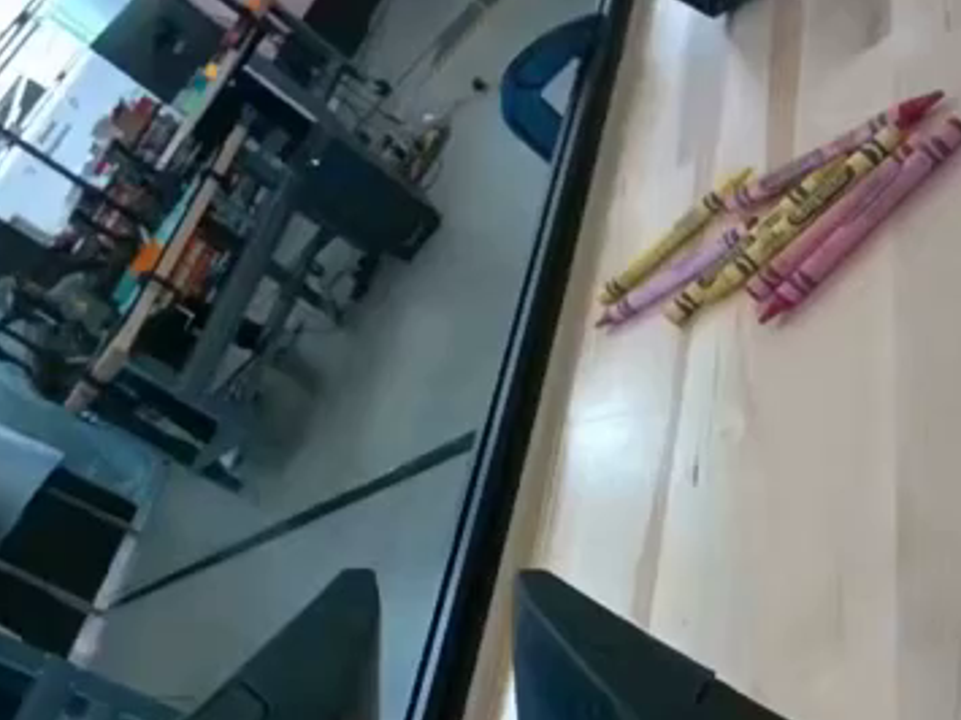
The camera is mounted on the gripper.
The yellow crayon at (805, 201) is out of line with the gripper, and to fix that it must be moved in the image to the left.
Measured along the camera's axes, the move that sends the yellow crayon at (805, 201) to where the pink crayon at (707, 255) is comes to 0.023 m to the left, 0.012 m down and 0.043 m forward.
